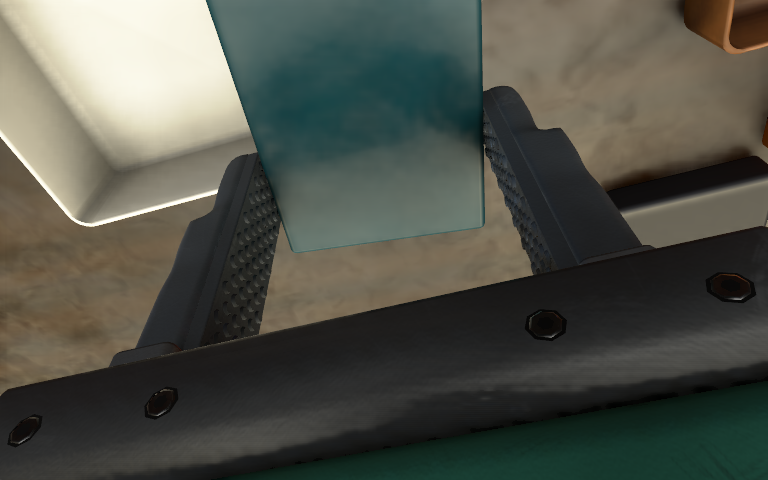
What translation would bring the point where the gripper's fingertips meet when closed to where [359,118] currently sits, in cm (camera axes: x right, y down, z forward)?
(-0.3, -0.5, -2.0)

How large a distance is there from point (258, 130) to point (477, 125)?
2.28 inches

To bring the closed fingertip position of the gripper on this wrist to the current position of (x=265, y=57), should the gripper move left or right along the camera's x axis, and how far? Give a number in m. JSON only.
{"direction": "left", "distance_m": 0.025}

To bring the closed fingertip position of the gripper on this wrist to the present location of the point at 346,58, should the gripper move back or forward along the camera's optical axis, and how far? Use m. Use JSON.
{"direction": "back", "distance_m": 0.030}

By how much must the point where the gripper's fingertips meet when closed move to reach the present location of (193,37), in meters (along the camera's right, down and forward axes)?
(-0.097, -0.080, 0.113)

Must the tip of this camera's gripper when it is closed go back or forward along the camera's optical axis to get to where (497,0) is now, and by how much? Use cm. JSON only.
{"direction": "forward", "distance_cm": 11.2}

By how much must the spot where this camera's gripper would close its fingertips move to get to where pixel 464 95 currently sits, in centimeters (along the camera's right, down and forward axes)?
(2.4, -1.0, -2.3)

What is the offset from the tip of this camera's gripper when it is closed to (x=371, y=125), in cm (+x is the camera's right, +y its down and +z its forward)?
(0.0, -0.4, -1.8)

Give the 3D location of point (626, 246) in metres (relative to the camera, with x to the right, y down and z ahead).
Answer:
(0.040, 0.001, 0.082)

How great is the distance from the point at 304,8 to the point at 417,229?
7.0 cm

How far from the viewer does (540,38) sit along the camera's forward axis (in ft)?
0.906

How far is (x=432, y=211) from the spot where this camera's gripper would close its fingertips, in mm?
25

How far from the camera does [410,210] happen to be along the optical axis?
0.492 feet

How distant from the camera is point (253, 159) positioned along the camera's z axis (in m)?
0.145

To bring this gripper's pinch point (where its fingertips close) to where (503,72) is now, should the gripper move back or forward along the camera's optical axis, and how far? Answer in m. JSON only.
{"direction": "forward", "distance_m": 0.137}

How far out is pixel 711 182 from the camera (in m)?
0.320

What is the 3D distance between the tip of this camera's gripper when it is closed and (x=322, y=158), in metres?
0.019

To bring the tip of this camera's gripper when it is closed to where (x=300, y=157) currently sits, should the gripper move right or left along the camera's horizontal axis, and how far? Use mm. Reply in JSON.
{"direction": "left", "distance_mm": 20}

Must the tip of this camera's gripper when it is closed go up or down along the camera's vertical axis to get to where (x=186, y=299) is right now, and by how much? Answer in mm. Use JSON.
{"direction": "down", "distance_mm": 39}

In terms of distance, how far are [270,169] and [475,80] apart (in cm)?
6.0
